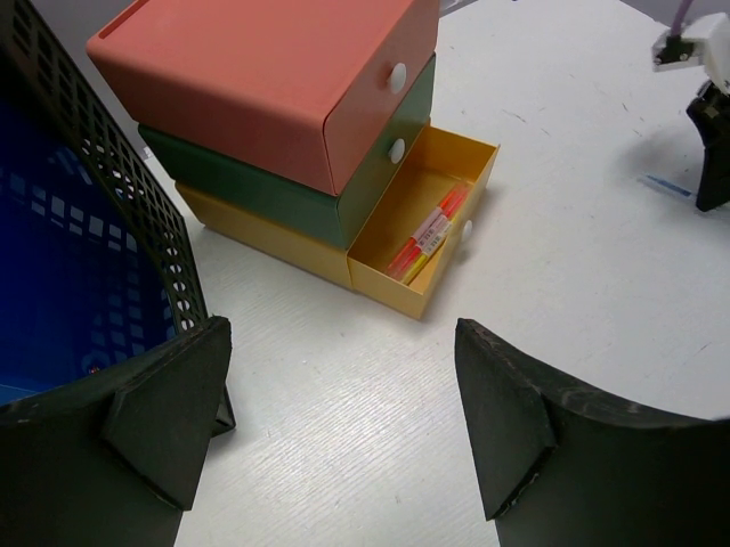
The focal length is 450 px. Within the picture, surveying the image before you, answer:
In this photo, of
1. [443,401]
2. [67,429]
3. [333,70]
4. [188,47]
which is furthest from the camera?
[443,401]

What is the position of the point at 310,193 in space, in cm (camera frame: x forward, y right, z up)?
(33.7, -3.4, 6.4)

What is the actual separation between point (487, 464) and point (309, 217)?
0.281 m

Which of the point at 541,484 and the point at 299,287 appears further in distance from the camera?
the point at 299,287

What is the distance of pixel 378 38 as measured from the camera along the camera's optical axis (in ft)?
0.966

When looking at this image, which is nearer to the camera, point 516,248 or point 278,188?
point 278,188

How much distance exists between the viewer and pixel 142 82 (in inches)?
12.63

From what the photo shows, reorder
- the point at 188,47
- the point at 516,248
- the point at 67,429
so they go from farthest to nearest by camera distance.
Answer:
1. the point at 516,248
2. the point at 188,47
3. the point at 67,429

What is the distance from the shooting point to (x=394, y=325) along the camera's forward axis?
432mm

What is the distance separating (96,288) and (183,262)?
4.31 inches

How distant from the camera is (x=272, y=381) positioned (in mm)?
416

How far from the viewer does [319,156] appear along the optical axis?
0.291 metres

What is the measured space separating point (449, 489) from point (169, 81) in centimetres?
37.1

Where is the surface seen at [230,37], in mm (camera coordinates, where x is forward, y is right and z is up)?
(312, -88, 169)

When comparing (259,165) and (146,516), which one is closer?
(146,516)

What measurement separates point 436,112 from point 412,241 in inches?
7.93

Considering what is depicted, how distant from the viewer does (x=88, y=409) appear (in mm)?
73

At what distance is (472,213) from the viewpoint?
0.485 meters

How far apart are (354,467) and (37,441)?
1.128ft

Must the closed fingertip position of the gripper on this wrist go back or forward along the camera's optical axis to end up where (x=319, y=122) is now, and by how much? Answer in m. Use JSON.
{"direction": "forward", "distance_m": 0.116}

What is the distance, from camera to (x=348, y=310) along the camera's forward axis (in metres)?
0.444

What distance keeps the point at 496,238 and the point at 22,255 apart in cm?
40.5

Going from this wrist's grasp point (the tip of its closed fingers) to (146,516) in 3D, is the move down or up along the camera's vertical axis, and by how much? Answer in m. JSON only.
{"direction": "down", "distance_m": 0.033}

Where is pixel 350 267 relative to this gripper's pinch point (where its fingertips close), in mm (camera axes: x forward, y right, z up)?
(263, 0, 26)

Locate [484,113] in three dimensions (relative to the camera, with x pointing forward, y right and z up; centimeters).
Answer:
(55.6, 15.9, 20.5)

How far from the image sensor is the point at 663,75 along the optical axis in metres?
0.561

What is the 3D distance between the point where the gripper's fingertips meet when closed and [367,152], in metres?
0.219
